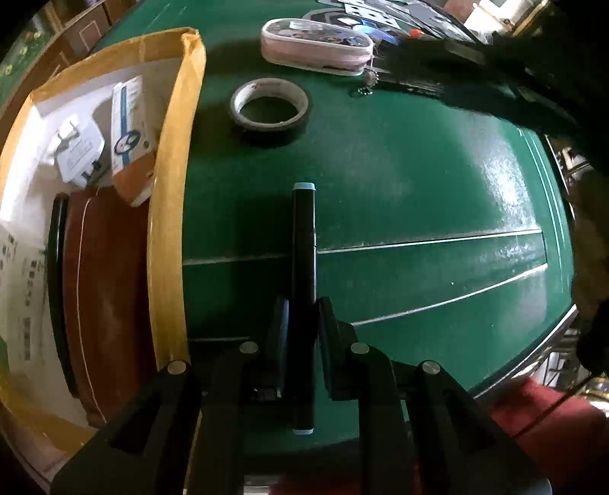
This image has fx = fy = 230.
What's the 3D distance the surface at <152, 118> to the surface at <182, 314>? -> It comes to 12.0 centimeters.
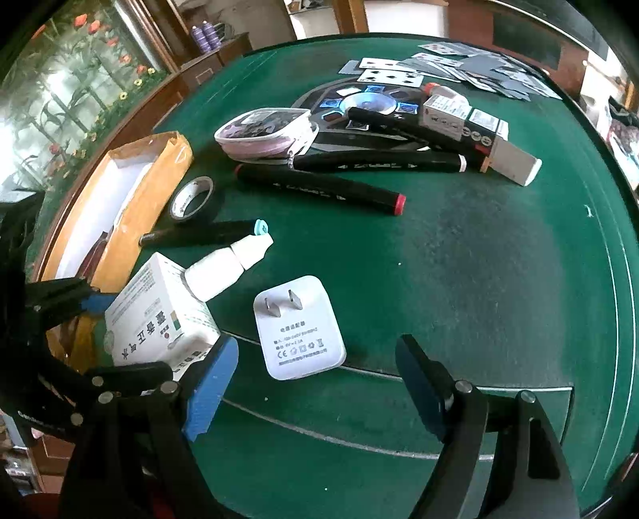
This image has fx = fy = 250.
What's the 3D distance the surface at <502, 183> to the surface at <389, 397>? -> It comes to 18.7 centimeters.
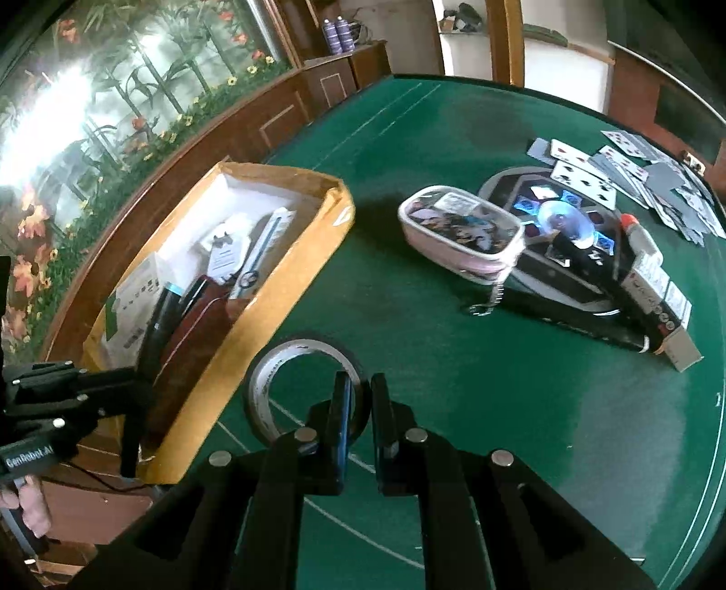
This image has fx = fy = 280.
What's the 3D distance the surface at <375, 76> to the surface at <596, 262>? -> It comes to 160.3 centimeters.
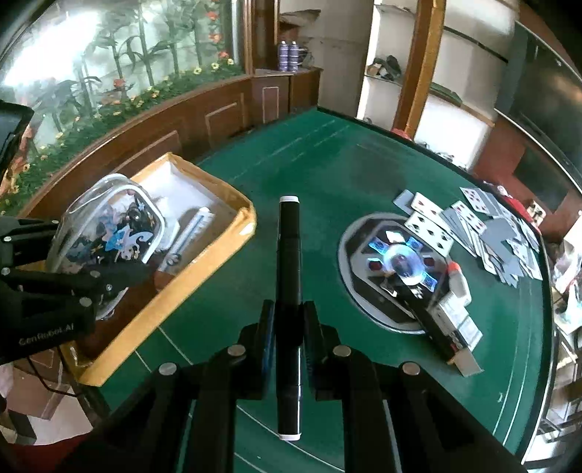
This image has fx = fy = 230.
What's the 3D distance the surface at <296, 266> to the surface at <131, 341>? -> It comes to 21.0 centimeters.
